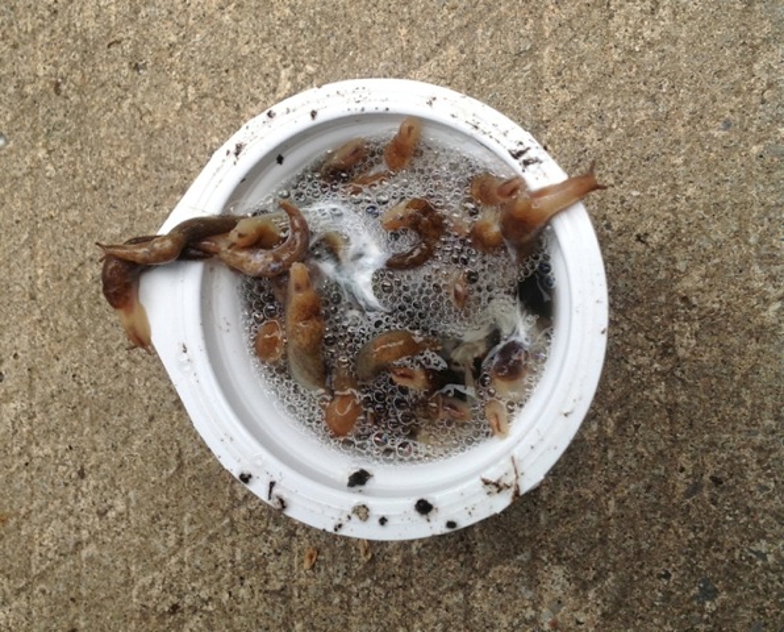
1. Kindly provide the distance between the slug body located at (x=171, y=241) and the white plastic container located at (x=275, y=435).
approx. 2.2 inches
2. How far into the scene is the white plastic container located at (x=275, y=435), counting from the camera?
approx. 11.8 inches
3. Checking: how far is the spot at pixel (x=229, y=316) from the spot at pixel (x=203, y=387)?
approx. 0.8 inches
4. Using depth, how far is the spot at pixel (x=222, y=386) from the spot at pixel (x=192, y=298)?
approx. 0.9 inches
